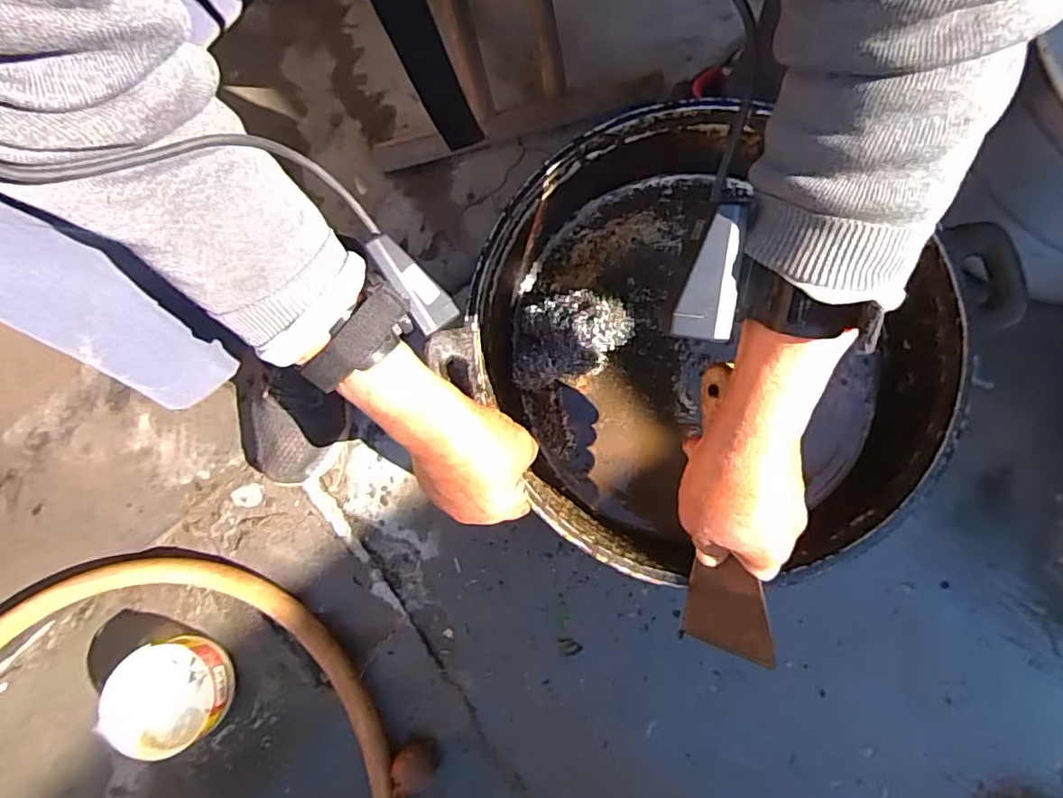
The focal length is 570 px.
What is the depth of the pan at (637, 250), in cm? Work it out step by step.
Edges: (494, 223), (918, 501)
Physical size ≈ 42.3 cm
Size in the image = √((918 − 494)² + (501 − 223)²) = 507 px
Depth = focal length × physical size ÷ size in the image = 570 × 42.3 ÷ 507 = 47.6 cm
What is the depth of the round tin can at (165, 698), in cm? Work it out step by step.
Edges: (98, 698), (232, 698)
Physical size ≈ 13.5 cm
Size in the image = 232 − 98 = 134 px
Depth = focal length × physical size ÷ size in the image = 570 × 13.5 ÷ 134 = 57.4 cm
